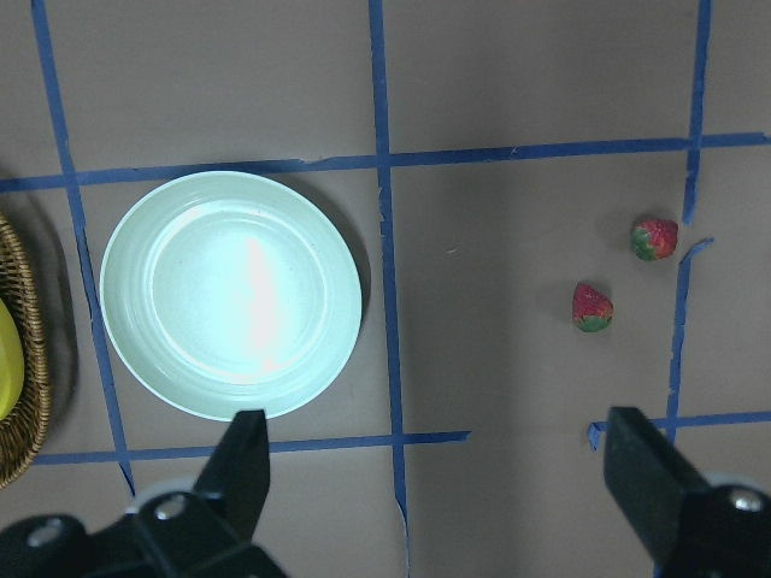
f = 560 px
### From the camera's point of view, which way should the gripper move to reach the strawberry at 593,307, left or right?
Right.

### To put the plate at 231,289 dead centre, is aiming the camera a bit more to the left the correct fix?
Yes.

